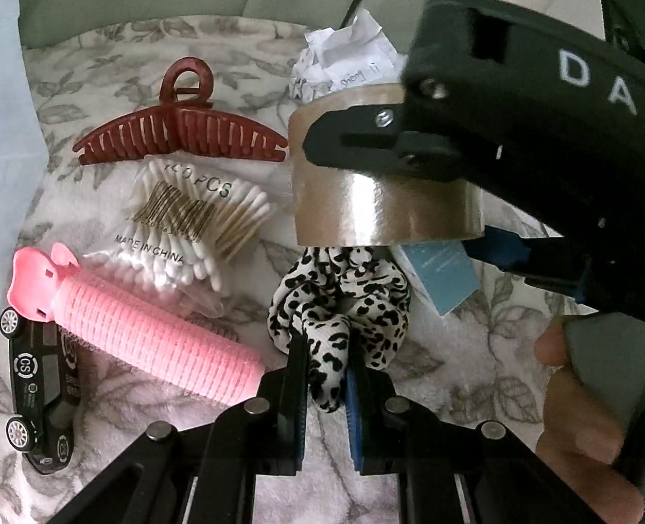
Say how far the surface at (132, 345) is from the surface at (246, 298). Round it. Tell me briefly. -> The distance from the surface at (132, 345) to the surface at (246, 298) is 6 cm.
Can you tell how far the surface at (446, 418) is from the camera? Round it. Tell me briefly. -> Along the camera's viewing axis, the surface at (446, 418) is 14 cm out.
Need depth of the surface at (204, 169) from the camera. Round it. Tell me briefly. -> The surface at (204, 169) lies at roughly 14 cm from the camera.
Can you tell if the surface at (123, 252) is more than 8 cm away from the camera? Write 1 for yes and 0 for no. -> 1
